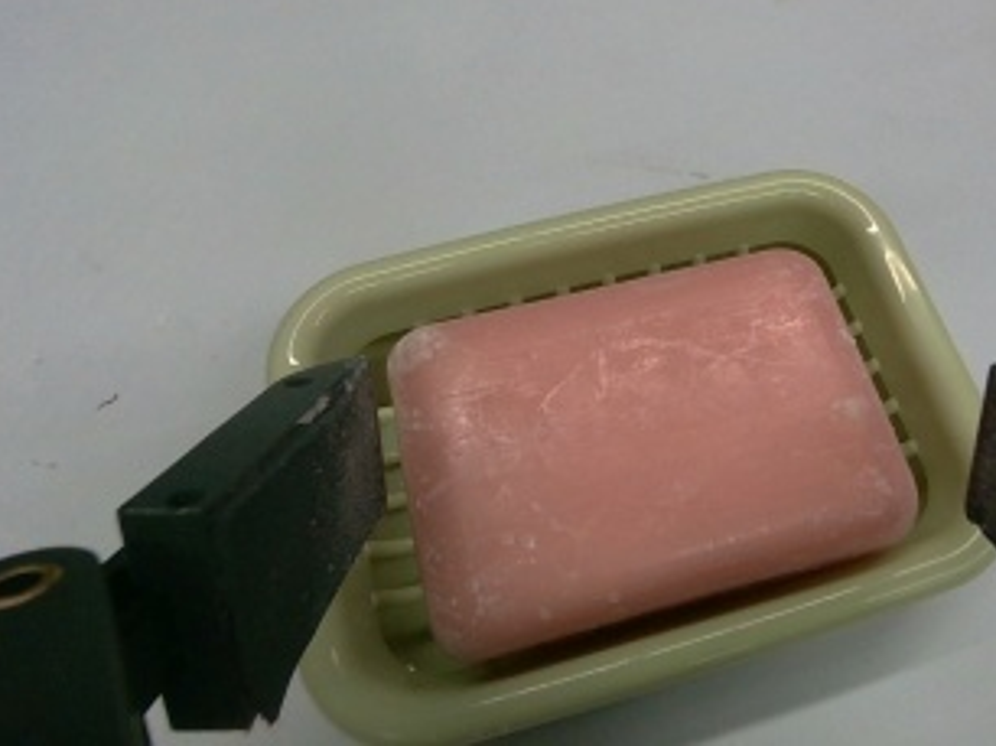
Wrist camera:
<question>If every pixel's y were replaced by height minus y, which side would the pink soap bar land on, right or left?
A. right
B. left</question>
<answer>A. right</answer>
<question>Reading the photo left to right like a line of English text, do you come to the pink soap bar after or before the photo's centre?
A. before
B. after</question>
<answer>B. after</answer>
